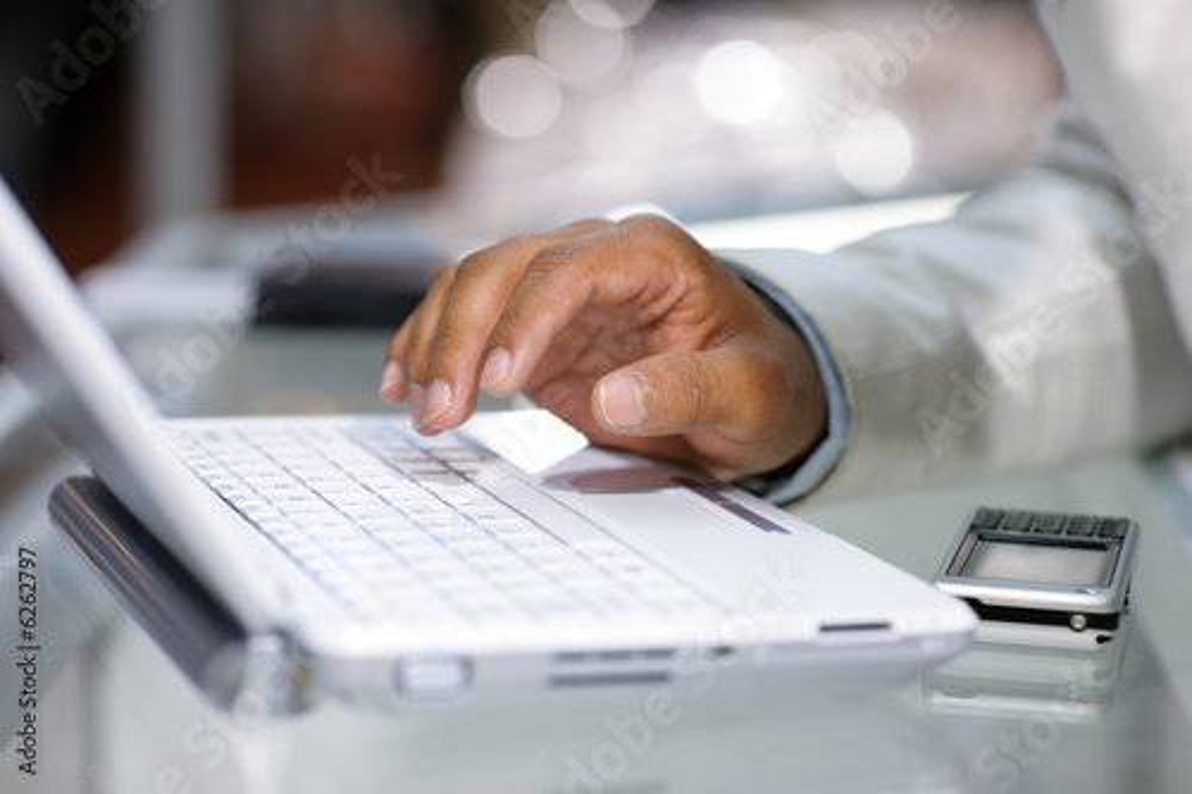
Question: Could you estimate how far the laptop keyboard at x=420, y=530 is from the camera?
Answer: roughly 29.9 in

